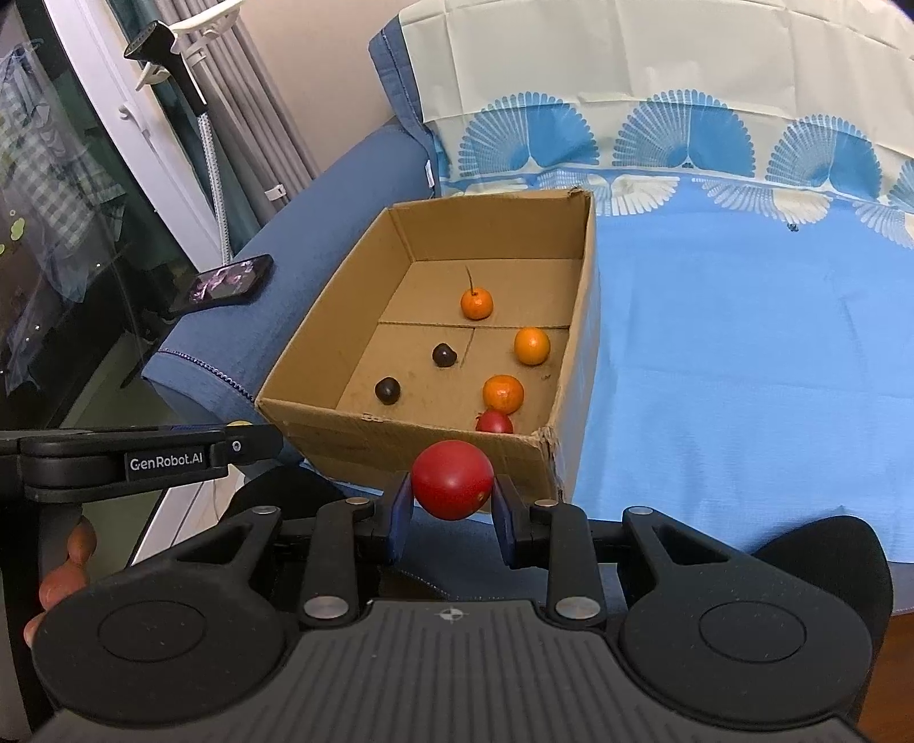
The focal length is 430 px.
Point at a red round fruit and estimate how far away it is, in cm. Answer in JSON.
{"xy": [452, 475], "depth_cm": 12.5}
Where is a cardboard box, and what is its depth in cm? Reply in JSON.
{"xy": [388, 305], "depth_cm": 57.6}
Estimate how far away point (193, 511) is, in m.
1.062
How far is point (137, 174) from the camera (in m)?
0.838
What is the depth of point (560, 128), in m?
0.652
